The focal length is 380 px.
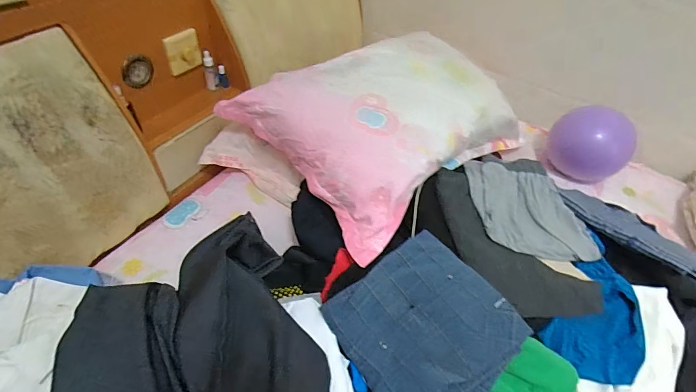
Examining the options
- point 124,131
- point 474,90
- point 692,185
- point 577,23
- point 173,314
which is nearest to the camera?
point 173,314

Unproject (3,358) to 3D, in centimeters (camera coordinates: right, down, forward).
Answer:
(-45.7, 21.6, 50.1)

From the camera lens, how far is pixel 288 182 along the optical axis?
2.930 ft

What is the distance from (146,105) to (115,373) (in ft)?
1.965

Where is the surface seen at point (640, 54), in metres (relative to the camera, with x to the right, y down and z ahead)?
(0.898, -0.436, 1.160)

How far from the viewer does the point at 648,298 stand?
673 mm

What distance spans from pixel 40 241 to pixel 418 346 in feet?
2.235

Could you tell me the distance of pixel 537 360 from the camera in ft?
1.977

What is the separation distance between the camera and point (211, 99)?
1.027 metres

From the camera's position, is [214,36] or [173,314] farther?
[214,36]

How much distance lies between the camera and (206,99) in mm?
1015

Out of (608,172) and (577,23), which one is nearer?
(608,172)

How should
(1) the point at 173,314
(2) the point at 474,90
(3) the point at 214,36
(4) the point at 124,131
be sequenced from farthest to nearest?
1. (3) the point at 214,36
2. (2) the point at 474,90
3. (4) the point at 124,131
4. (1) the point at 173,314

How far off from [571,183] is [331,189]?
746 mm

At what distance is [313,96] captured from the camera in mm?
757

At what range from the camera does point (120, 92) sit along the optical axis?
789mm

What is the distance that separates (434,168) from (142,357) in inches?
22.76

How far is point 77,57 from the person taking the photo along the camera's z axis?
68.5 centimetres

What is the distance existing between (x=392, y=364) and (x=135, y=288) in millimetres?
422

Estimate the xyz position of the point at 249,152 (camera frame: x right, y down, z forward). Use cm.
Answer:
(-24.1, -10.7, 92.6)

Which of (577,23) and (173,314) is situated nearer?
(173,314)

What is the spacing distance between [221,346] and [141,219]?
44.1 cm

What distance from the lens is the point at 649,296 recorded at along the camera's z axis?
67.4 cm
